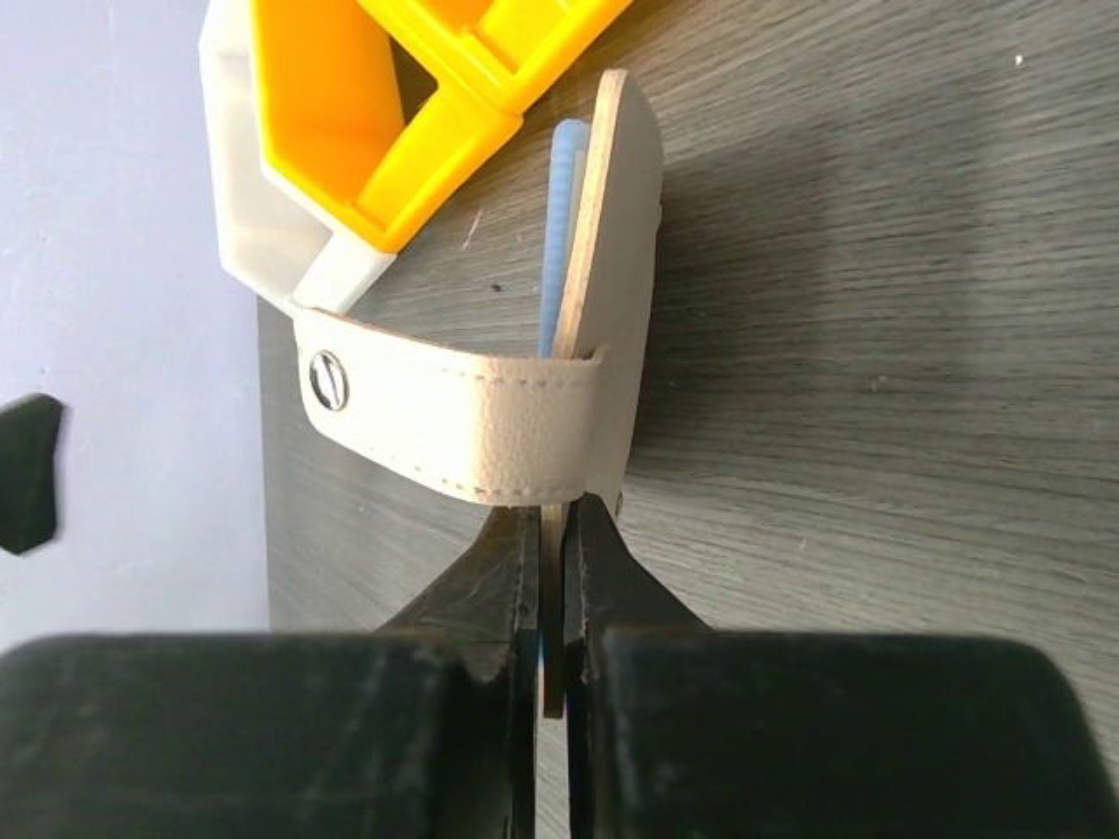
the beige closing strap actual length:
1.8 in
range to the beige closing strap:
4.1 in
